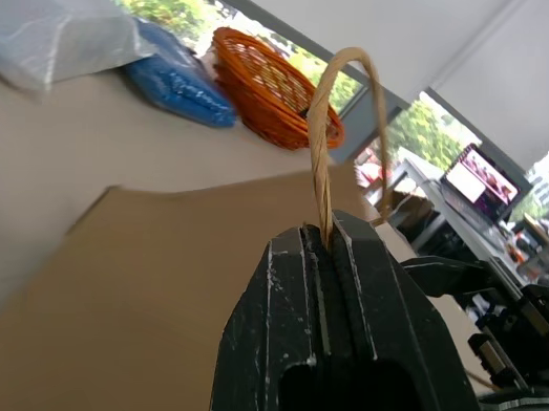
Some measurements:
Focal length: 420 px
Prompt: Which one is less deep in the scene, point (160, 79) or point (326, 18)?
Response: Point (160, 79)

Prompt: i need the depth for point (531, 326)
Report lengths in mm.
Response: Approximately 217 mm

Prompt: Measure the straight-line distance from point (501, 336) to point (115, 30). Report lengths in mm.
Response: Approximately 431 mm

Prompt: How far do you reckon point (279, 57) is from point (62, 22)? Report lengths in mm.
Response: Approximately 453 mm

